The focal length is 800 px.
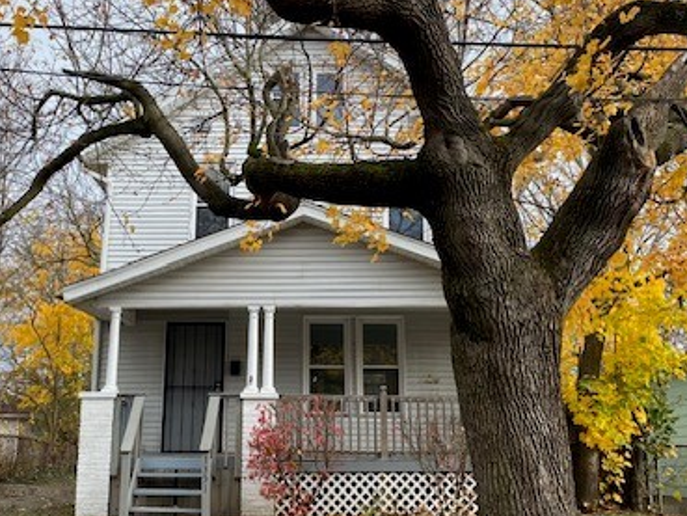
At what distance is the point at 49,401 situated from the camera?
27.4m

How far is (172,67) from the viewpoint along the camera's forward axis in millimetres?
11769

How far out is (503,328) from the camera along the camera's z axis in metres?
5.45

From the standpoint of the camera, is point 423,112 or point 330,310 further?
point 330,310

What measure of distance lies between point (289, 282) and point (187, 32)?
18.3 ft

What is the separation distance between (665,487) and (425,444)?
9.49 metres

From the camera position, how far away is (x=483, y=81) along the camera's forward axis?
12607 mm

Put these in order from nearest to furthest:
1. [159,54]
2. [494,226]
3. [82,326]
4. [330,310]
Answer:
[494,226], [159,54], [330,310], [82,326]

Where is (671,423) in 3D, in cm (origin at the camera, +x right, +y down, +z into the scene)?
(615, 314, 1583)

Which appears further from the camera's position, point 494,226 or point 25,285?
point 25,285

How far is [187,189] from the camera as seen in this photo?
1571 cm

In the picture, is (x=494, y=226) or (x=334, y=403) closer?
(x=494, y=226)

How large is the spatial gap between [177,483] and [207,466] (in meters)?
1.54

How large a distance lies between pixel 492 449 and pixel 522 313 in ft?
3.01

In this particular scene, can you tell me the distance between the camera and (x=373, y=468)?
11853mm

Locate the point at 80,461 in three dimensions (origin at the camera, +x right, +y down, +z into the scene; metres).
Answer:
(-3.88, 3.00, 11.54)

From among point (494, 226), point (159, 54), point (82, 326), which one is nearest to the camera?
point (494, 226)

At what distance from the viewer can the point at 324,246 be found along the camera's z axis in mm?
12947

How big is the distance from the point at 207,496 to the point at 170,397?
3.29 meters

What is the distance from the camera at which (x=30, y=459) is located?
75.7 feet

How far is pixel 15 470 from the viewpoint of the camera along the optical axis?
70.6ft

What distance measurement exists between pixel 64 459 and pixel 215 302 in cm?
1675

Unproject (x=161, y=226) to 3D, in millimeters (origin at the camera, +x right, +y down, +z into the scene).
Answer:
(-3569, -618, 15435)
